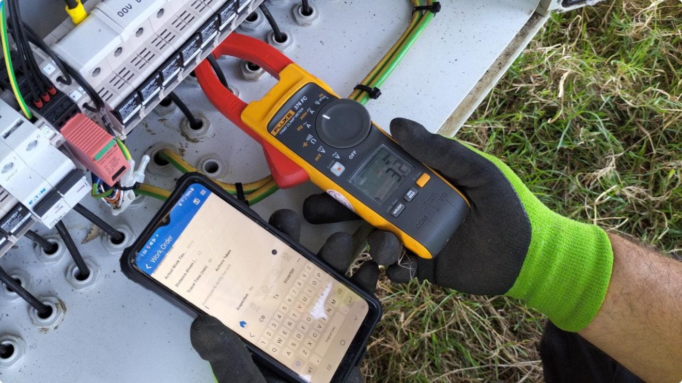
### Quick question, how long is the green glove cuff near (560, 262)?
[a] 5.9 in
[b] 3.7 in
a

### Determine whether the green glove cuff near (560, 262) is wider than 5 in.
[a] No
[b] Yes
a

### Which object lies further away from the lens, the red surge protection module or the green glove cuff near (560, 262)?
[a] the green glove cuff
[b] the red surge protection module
a

